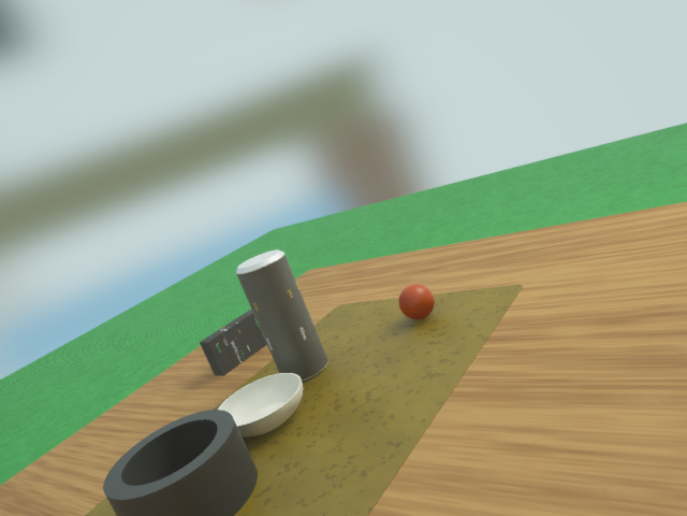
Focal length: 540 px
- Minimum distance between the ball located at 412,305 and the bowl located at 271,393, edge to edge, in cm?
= 14
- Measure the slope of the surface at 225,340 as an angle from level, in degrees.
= 90
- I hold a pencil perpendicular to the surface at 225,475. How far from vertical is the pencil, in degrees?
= 90
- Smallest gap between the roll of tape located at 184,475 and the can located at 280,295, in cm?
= 11
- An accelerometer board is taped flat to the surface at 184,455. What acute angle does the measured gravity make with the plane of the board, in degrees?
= 0
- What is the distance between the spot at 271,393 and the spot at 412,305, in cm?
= 18
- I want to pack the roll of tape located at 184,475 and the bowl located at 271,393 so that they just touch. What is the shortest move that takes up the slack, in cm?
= 1
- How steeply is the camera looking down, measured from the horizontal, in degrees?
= 13
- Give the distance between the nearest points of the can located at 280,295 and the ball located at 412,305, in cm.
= 10
